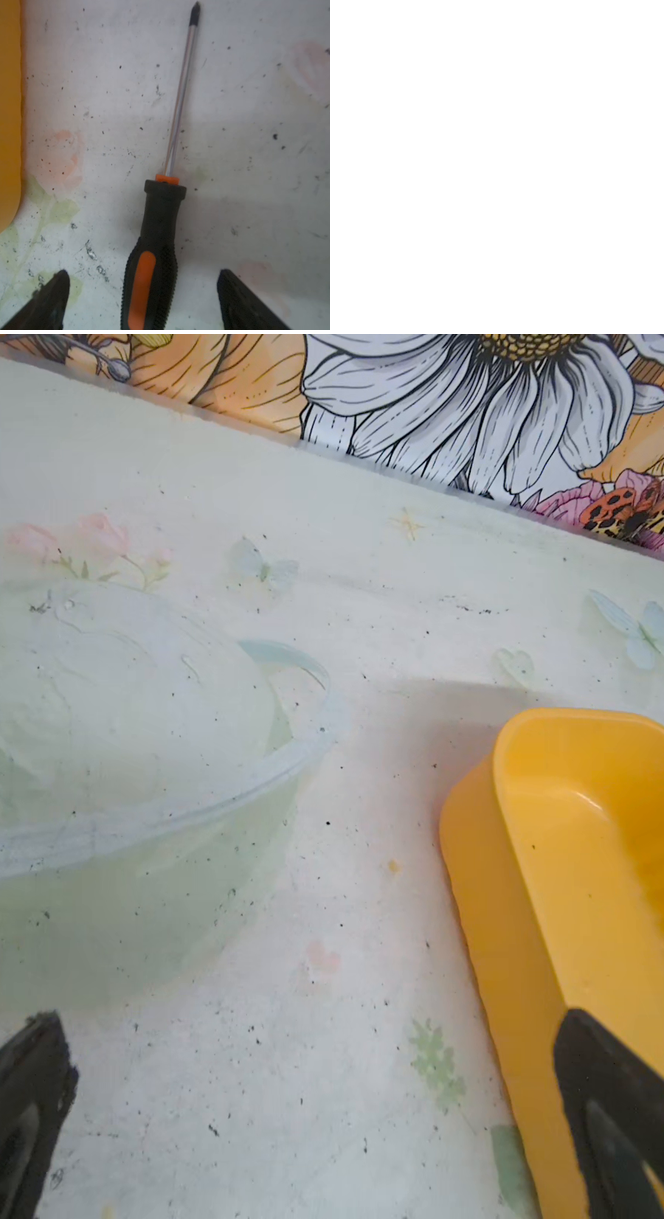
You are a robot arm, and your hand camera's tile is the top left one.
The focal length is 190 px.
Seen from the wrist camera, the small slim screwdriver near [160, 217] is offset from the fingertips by 1 centimetre right.
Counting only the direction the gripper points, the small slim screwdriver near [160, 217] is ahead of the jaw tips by 2 centimetres.
